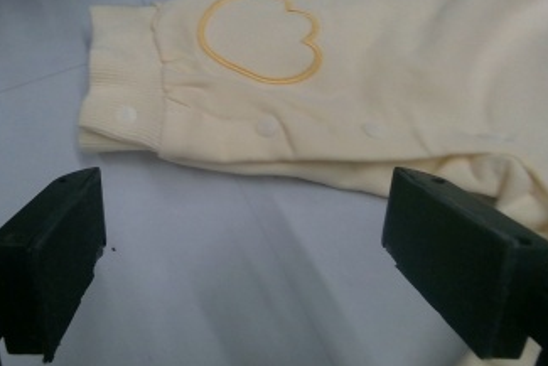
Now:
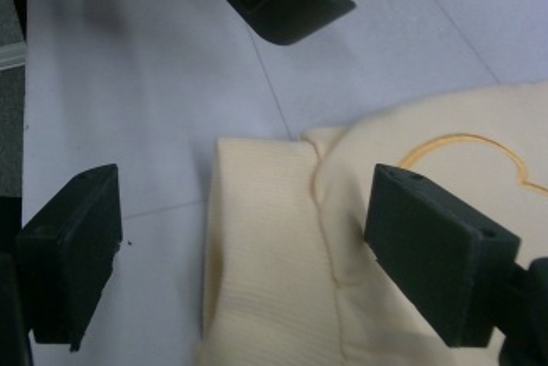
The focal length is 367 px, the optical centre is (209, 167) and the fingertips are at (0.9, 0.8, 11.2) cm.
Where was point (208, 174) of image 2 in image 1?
[90, 43]
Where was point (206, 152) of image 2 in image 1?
[86, 24]
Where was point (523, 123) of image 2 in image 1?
out of view
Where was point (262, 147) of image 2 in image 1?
[120, 11]
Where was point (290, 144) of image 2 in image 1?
[140, 8]
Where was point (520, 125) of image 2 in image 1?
out of view
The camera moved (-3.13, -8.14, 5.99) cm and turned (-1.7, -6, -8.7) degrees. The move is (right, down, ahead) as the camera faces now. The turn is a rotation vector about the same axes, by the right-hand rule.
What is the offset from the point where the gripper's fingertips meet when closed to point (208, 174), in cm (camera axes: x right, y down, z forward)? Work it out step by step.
In image 1: (90, 43)
Lens distortion: small
Corrected for the turn = (90, 43) rotated by (1.7, 6, 8.7) degrees = (150, 21)
Shift in y = 21 - 174 = -153 px
Pixels from centre = 21 - 167 = -146 px
Depth = (focal length * move down - pixels from centre * move ahead) / shift = (367 * (-8.14) - (-146) * 5.99) / (-153) = (-2987.38 - (-874.54)) / (-153) = -2112.84 / (-153) = 13.8 cm
Right of the camera = (x - centre x) * depth / focal length = (208 - 209) * 13.8 / 367 = 0.0 cm
Down from the camera = (y - centre y) * depth / focal length = (174 - 167) * 13.8 / 367 = 0.3 cm
From the fingertips = (right, down, depth) - fingertips = (0.0, 0.3, 13.8) - (0.9, 0.8, 11.2) = (-0.9, -0.5, 2.6) cm
Would the fingertips close on that exact spot? no
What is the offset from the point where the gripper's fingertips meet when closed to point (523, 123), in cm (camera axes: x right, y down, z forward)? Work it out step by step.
In image 1: out of view, so can't triangulate
Depth: about 13.1 cm
Right of the camera: about 11.4 cm
Down from the camera: about -1.6 cm
From the fingertips = (right, down, depth) - fingertips = (11.4, -1.6, 13.1) - (0.9, 0.8, 11.2) = (10.5, -2.4, 1.9) cm
Would the fingertips close on that exact spot? no
